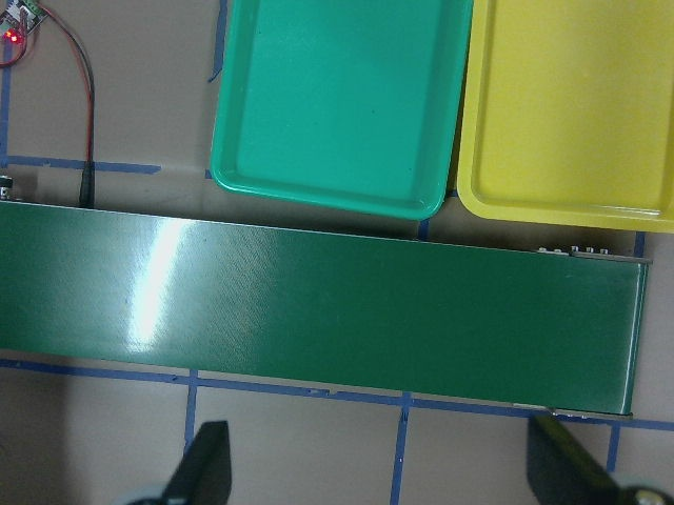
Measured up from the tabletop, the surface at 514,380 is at 7.1 cm.
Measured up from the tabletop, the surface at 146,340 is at 7.2 cm.
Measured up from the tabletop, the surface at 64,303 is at 7.3 cm.
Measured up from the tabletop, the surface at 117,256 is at 7.2 cm.
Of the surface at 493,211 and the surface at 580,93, the surface at 493,211 is higher.
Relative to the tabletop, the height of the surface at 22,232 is 7.4 cm.
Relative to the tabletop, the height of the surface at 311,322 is 7.1 cm.
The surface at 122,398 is 0.0 cm above the tabletop.
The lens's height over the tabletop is 54.9 cm.
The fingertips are 39.1 cm off the tabletop.
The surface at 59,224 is 7.3 cm above the tabletop.
